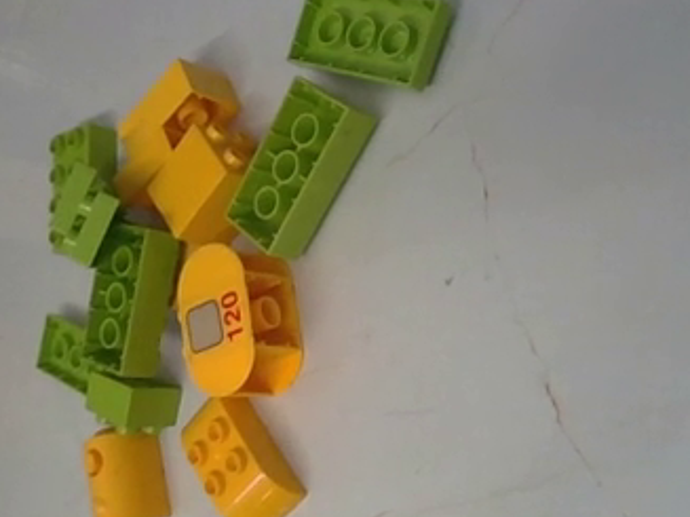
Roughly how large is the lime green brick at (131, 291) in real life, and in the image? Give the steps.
Real size ≈ 6.3 cm
Endpoints: (118, 373), (141, 229)
Apparent size = sqrt((141 - 118)^2 + (373 - 229)^2) = 146 px
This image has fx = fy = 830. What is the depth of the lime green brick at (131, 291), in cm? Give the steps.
Distance = focal length * real size / apparent size = 830 * 6.3 / 146 = 35.8 cm
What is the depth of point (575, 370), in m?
0.268
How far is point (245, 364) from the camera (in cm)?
32.5
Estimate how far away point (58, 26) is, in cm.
47.2
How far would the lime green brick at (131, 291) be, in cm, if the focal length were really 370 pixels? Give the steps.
Distance = focal length * real size / apparent size = 370 * 6.3 / 146 = 16.0 cm
